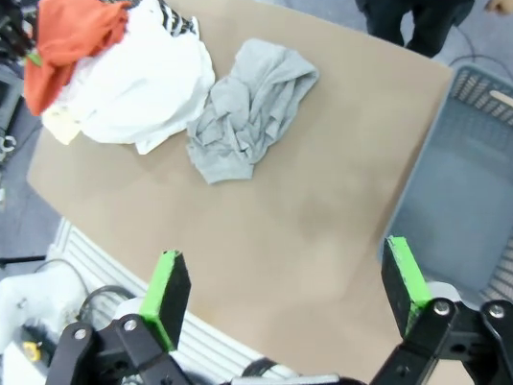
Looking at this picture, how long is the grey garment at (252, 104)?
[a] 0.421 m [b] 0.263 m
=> b
